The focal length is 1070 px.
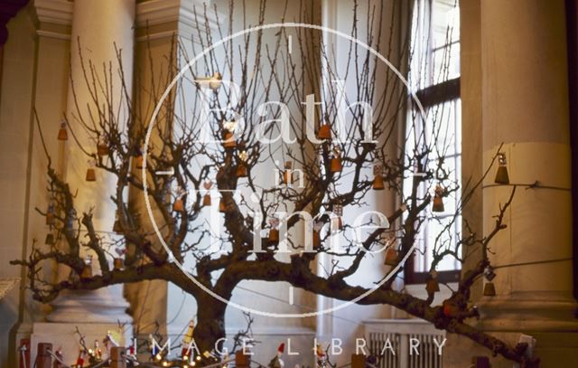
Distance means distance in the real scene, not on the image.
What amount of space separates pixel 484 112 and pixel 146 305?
458cm

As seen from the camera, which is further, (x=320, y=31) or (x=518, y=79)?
(x=320, y=31)

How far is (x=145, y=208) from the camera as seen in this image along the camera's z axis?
37.9ft

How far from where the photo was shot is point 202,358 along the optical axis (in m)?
9.55

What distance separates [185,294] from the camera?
11.5 metres

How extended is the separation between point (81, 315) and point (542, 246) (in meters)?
5.01

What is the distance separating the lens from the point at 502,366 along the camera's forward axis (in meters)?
7.87

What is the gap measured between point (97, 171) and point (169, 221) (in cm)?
135

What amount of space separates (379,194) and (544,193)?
412 centimetres

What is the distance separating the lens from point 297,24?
12086mm

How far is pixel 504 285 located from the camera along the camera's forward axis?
8.15 metres

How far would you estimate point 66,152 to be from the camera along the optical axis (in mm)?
11484

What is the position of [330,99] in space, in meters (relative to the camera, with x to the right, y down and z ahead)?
(0.41, -0.86, 10.80)

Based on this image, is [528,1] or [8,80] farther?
[8,80]

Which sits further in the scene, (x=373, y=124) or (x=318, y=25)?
(x=318, y=25)

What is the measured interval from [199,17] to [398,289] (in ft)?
12.4

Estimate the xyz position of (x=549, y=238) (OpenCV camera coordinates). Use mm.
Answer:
(1965, 409, 8078)

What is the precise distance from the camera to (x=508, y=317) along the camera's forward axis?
805 cm

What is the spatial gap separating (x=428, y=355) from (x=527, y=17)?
411 cm

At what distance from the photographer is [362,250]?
880 centimetres

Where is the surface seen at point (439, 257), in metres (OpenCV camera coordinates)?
(1.16, 0.56, 8.26)
